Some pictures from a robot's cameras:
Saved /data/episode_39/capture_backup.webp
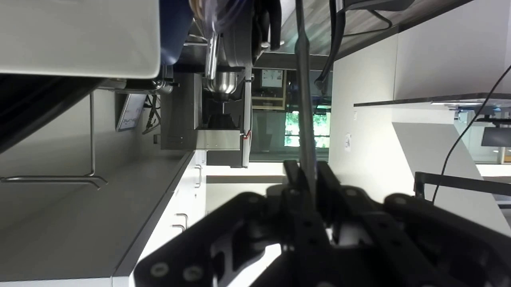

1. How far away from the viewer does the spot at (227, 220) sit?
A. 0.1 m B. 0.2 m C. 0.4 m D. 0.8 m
A. 0.1 m
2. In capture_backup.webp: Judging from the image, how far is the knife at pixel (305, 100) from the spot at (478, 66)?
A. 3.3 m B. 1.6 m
A. 3.3 m
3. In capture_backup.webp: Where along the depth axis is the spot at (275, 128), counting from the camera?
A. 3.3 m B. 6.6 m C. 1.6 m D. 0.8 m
B. 6.6 m
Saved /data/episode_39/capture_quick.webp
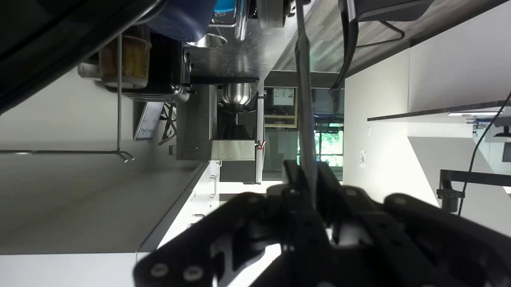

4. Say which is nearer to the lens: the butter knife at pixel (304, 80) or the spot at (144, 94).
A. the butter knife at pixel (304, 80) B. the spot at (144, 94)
A. the butter knife at pixel (304, 80)
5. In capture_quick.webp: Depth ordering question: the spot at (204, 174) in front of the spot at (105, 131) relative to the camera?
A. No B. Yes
A. No
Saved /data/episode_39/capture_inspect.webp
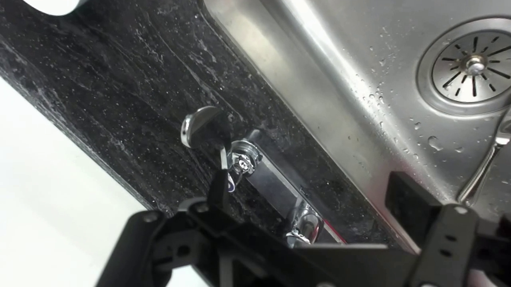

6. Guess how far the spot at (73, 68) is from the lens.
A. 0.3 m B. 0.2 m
A. 0.3 m
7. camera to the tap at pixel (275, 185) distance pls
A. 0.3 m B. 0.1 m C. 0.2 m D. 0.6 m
A. 0.3 m
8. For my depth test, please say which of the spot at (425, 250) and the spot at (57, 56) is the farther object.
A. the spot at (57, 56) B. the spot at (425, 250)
A. the spot at (57, 56)
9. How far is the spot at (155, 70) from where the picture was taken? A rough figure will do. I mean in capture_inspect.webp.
0.3 m
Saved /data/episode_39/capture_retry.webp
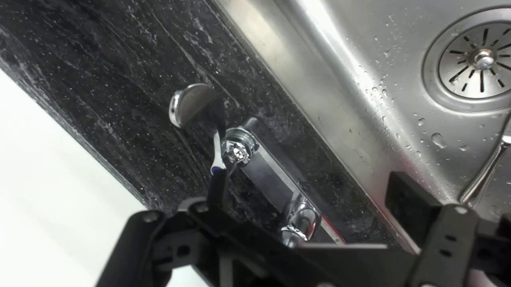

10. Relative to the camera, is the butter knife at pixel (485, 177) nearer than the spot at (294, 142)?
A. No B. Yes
A. No
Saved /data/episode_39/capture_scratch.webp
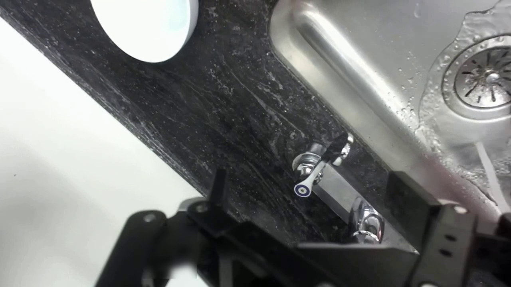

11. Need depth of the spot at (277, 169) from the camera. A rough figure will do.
0.4 m
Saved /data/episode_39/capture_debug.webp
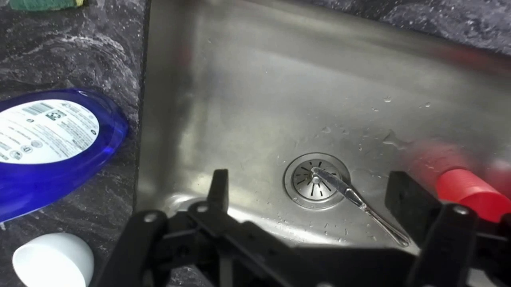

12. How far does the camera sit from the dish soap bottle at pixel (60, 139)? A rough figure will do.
0.3 m
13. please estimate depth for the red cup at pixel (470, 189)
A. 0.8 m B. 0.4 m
B. 0.4 m
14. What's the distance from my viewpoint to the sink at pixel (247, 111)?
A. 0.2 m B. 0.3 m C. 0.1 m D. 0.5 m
D. 0.5 m
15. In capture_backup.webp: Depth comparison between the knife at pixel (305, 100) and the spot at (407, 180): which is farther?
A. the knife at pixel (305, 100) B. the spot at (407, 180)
B. the spot at (407, 180)
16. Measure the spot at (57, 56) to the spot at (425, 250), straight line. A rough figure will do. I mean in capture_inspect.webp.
0.3 m
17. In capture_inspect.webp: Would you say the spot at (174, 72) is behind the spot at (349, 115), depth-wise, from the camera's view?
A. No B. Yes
A. No
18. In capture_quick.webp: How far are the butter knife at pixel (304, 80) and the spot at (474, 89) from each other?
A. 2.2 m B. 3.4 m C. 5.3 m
B. 3.4 m
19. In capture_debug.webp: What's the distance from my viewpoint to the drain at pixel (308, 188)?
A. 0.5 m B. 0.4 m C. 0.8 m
A. 0.5 m
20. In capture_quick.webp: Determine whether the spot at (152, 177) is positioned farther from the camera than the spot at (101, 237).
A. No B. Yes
B. Yes
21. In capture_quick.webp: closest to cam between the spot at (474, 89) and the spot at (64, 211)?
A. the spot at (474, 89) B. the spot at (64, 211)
B. the spot at (64, 211)
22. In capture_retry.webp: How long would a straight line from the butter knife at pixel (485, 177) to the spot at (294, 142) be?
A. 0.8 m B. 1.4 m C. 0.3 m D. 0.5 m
C. 0.3 m
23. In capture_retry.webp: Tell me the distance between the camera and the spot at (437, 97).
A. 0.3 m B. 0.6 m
A. 0.3 m
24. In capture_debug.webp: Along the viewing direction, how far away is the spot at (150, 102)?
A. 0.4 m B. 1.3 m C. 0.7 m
A. 0.4 m
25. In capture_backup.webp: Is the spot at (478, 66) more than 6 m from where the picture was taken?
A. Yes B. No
B. No
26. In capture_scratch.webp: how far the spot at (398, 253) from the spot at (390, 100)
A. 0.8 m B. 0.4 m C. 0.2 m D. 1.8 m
B. 0.4 m
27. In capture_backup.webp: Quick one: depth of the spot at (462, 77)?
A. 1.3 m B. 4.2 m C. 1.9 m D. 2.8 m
D. 2.8 m
